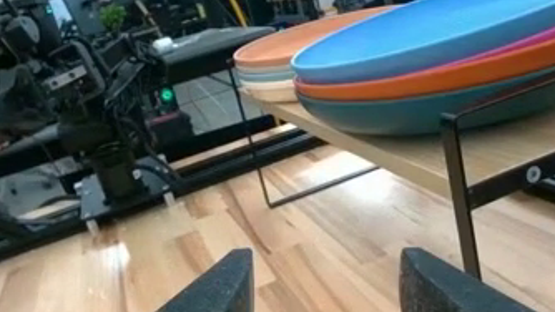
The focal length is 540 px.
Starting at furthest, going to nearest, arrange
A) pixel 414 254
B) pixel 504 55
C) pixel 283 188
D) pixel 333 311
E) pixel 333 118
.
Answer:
pixel 283 188
pixel 333 311
pixel 333 118
pixel 504 55
pixel 414 254

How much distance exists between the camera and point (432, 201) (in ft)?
1.794

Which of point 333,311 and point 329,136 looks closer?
point 329,136

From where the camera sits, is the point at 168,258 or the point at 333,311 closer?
the point at 333,311

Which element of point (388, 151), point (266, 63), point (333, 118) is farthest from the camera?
point (266, 63)

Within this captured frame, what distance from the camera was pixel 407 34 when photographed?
403mm

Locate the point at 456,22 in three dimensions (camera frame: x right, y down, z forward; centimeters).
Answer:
(13.2, -9.8, 39.8)

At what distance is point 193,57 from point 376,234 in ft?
2.516

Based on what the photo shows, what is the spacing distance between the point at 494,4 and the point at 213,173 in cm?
47.5

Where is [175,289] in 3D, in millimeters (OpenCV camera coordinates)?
(-97, 128, 512)

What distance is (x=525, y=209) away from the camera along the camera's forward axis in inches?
19.08

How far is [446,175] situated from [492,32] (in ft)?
0.220

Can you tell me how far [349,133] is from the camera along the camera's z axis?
0.329 m

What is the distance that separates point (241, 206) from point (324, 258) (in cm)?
18.9

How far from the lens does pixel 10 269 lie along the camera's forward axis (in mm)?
663

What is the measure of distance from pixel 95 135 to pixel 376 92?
0.496 metres

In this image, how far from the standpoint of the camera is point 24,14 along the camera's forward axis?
1.999 feet

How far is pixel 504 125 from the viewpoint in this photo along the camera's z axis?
0.274 metres

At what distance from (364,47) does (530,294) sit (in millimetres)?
213

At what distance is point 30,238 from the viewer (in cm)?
70.6

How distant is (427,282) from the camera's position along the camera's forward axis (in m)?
0.089

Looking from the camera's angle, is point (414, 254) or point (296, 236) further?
point (296, 236)

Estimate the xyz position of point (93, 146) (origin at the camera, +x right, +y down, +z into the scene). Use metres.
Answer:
(-0.236, -0.011, 0.696)
